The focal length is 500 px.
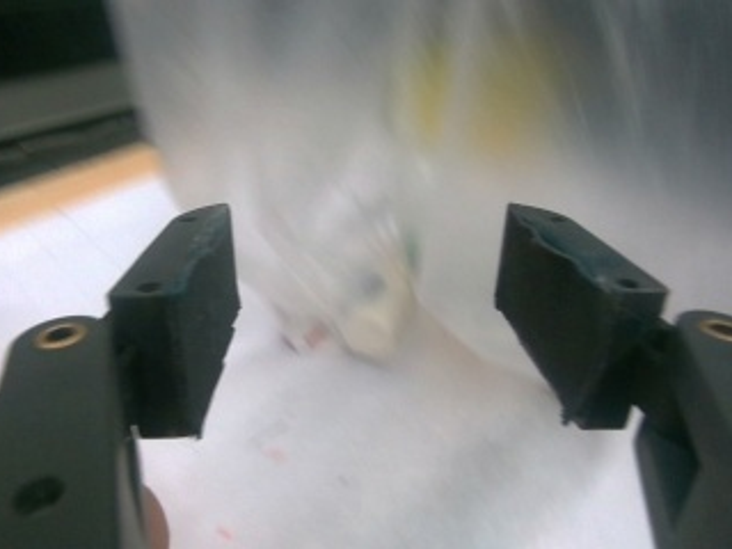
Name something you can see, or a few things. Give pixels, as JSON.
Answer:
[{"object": "blurred bag", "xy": [499, 117]}]

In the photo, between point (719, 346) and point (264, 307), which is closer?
point (719, 346)

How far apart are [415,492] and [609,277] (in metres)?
0.192

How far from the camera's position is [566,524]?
0.234m

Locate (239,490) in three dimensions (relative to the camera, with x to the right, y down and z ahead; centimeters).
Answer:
(-6.1, 10.4, 23.5)

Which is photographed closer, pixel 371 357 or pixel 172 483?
pixel 172 483

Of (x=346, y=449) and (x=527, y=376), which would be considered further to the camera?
(x=527, y=376)

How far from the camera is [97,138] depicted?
170.2 cm

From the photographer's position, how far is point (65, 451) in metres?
0.053

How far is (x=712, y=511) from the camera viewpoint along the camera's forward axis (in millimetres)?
58

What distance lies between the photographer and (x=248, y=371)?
0.942 feet

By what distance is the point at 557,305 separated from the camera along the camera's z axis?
0.092m

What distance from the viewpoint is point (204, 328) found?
8.8 centimetres

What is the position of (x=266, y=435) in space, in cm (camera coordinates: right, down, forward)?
(-5.2, 8.5, 25.8)

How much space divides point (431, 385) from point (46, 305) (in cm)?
25.6

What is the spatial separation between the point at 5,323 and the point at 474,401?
295mm

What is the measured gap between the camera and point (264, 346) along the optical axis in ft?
0.989
